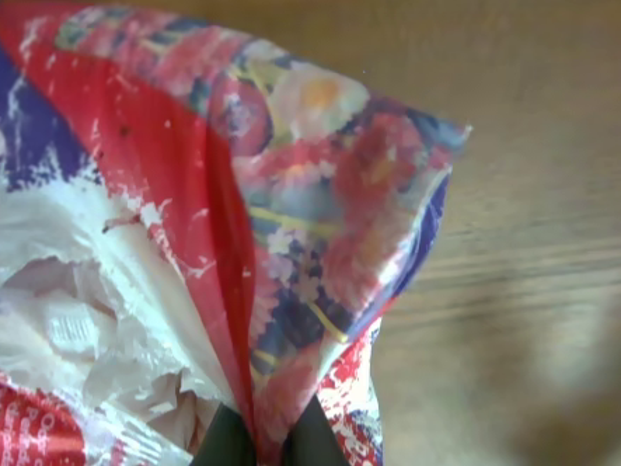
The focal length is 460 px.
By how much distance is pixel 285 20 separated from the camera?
189 mm

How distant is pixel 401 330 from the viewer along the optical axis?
0.793ft

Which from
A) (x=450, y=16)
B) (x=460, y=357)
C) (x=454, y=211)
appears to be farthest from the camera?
(x=460, y=357)

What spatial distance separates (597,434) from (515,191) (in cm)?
17.2

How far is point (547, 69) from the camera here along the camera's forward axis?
0.216 meters

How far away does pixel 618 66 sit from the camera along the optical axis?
0.727ft

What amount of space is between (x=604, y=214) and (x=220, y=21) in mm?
211

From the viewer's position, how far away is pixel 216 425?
71 millimetres

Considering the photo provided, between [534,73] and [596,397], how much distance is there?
19.4cm

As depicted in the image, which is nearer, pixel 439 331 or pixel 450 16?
pixel 450 16

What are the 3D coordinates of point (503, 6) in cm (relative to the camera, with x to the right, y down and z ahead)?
(8.3, -9.8, 20.4)

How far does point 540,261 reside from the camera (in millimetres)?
245

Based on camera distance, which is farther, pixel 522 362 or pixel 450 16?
pixel 522 362

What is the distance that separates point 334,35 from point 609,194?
0.161 meters

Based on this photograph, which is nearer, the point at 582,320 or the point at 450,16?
the point at 450,16

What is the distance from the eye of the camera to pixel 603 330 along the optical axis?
266 mm

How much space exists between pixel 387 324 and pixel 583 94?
0.471 feet

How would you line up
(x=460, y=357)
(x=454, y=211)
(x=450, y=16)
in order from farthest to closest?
(x=460, y=357) > (x=454, y=211) > (x=450, y=16)

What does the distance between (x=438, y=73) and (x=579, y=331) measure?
0.544ft

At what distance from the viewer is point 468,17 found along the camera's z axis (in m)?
0.202

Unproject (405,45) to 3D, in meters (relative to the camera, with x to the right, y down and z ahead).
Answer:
(0.041, -0.081, 0.201)

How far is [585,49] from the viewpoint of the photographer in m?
0.216

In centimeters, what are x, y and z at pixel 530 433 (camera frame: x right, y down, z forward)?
(13.0, 11.9, 27.9)
